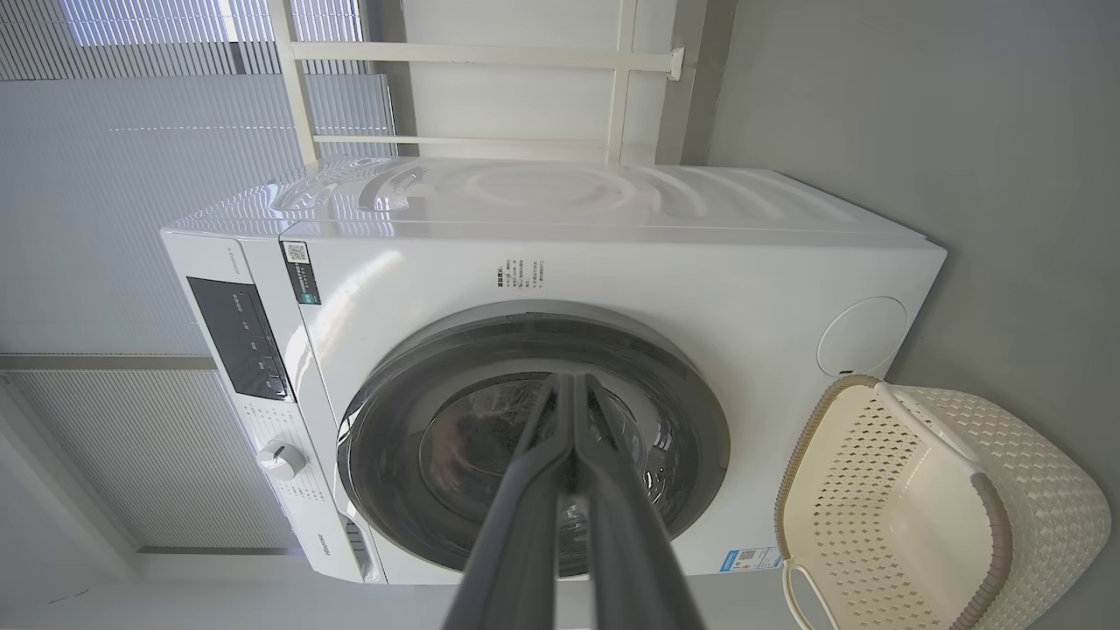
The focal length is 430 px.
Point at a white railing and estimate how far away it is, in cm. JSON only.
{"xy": [619, 59], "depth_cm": 100.2}
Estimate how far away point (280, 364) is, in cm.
45.4
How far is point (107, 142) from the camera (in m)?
1.131
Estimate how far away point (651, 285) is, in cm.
42.2
